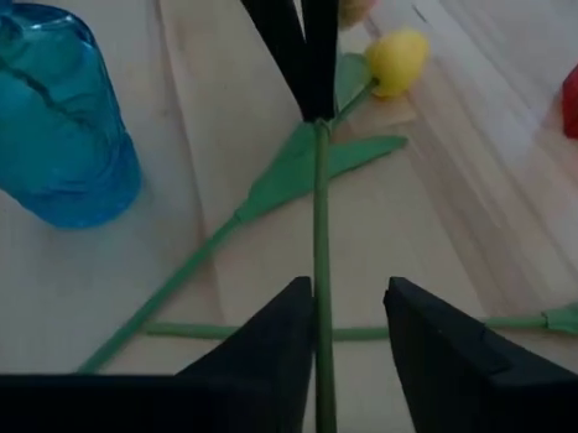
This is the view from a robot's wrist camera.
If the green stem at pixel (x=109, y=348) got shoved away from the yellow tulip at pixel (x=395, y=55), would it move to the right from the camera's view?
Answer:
No
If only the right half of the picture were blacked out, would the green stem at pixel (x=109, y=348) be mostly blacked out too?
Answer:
No
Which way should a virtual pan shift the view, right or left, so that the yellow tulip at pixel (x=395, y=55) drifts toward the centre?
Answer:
Right
